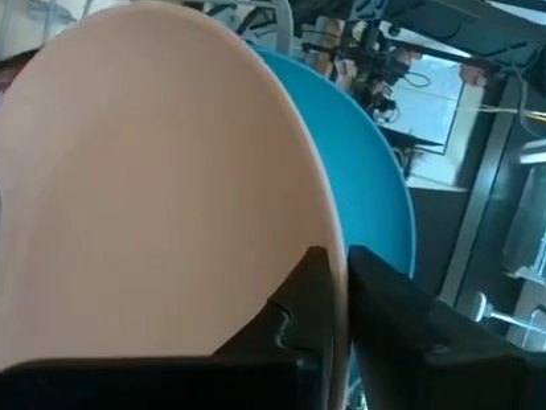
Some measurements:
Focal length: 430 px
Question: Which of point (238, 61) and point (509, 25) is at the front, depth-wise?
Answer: point (238, 61)

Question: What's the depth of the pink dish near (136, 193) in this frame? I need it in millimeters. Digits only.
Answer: 148

